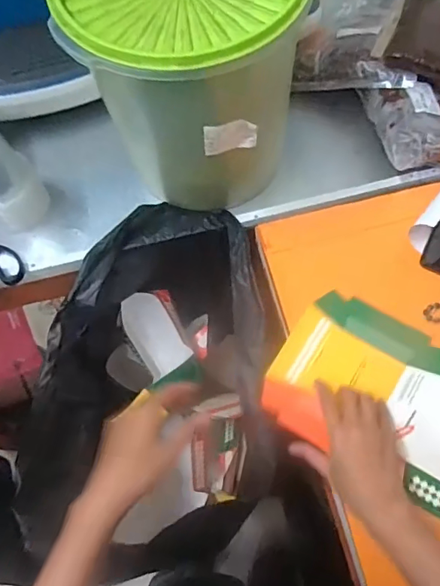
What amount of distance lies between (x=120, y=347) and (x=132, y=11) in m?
0.542

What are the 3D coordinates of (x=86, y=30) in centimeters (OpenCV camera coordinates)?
(-11.8, -23.4, 45.7)

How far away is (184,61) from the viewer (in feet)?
1.463

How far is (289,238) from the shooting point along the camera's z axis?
61.1 centimetres

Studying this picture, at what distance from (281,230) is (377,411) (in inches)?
10.40

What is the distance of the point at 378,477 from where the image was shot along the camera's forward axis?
0.423 meters

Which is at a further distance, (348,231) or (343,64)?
(343,64)

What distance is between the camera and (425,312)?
1.825ft

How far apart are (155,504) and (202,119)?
1.777 ft

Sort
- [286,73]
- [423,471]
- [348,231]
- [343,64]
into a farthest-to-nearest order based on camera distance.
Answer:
[343,64]
[348,231]
[286,73]
[423,471]

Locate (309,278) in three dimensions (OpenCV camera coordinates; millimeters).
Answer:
(111, -17, 584)

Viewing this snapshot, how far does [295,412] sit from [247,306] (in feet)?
0.463

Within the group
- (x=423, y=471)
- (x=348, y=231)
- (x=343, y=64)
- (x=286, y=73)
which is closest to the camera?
(x=423, y=471)

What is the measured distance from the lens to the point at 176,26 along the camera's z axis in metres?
0.460

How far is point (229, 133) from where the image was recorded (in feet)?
1.702

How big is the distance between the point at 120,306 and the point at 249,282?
24.4 cm

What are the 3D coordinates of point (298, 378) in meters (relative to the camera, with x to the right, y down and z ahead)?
(0.091, 0.100, 0.537)

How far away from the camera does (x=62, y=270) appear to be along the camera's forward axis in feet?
2.127

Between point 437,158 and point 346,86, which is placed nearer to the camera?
point 437,158

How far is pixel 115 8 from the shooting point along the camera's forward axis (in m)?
0.468

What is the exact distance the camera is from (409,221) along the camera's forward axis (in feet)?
1.926

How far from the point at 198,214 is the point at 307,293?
7.16 inches
